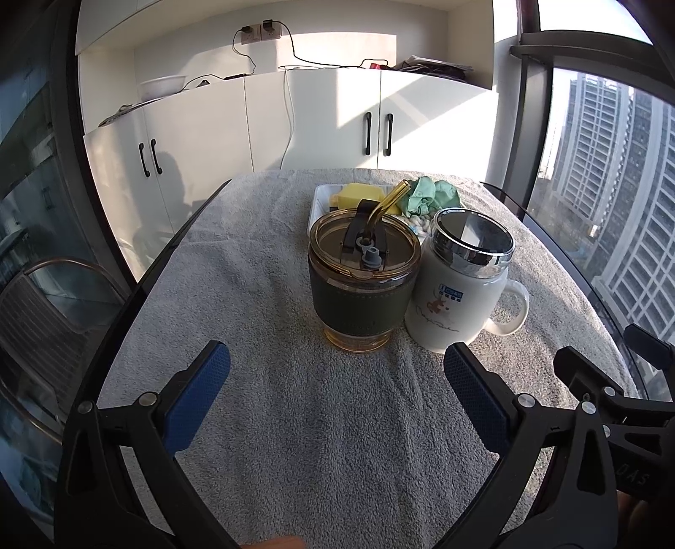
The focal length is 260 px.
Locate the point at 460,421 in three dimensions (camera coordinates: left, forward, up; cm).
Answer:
(-10.9, 17.9, -13.1)

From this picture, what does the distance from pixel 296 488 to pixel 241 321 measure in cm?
18.2

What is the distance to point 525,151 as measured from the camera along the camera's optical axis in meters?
0.601

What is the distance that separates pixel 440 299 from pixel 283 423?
16.5cm

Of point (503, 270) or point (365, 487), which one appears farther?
point (503, 270)

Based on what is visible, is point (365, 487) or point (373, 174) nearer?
point (365, 487)

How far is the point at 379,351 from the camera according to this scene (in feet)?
0.790

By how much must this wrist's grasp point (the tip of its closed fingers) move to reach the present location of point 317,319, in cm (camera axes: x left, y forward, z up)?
(1.8, 14.2, -1.8)

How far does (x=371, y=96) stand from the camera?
1.990 ft

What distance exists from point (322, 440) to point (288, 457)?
31 mm

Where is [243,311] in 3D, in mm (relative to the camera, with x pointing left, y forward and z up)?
(104, 281, -47)

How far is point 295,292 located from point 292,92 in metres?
0.600

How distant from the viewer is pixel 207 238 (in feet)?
1.312

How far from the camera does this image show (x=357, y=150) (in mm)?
710

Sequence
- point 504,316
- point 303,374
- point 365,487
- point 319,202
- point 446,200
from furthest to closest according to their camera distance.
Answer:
point 319,202 > point 446,200 > point 504,316 > point 303,374 > point 365,487

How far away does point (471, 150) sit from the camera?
2.250 ft

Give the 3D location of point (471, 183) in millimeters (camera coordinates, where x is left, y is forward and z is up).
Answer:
(-376, 620, 239)

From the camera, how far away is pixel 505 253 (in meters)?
0.168

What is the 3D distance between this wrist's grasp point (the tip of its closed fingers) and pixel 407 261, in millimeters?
86

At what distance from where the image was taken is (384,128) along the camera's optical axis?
0.666 metres

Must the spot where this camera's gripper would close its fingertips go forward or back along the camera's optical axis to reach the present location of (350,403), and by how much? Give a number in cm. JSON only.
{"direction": "forward", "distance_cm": 6.9}

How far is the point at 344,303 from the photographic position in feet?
0.617

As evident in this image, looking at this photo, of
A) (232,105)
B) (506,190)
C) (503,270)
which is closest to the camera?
(503,270)

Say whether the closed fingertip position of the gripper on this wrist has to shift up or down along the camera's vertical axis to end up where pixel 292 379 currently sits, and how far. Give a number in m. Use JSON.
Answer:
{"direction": "down", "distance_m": 0.064}

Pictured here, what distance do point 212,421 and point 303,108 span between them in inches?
29.04

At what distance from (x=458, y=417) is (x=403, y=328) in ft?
0.361

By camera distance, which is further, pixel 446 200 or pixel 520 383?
pixel 446 200
